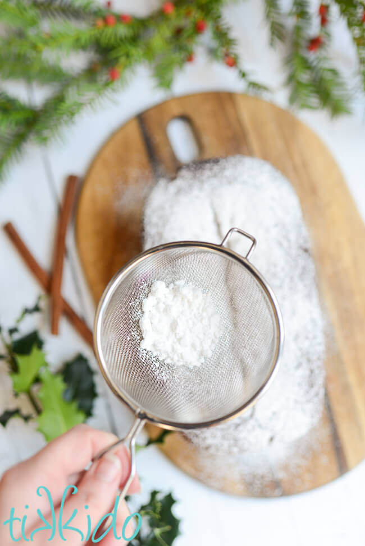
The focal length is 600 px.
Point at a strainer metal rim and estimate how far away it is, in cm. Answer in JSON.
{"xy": [110, 293], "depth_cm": 27.0}
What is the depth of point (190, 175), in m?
0.311
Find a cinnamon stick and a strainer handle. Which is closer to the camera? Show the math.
Cinnamon stick: pixel (60, 253), depth ≈ 31.3 cm
Strainer handle: pixel (131, 449), depth ≈ 25.1 cm
Compare the depths: 25.1 < 31.3
Closer: strainer handle
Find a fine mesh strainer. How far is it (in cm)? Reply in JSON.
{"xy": [231, 351], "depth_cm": 27.7}
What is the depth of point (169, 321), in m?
0.261
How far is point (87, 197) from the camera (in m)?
0.315
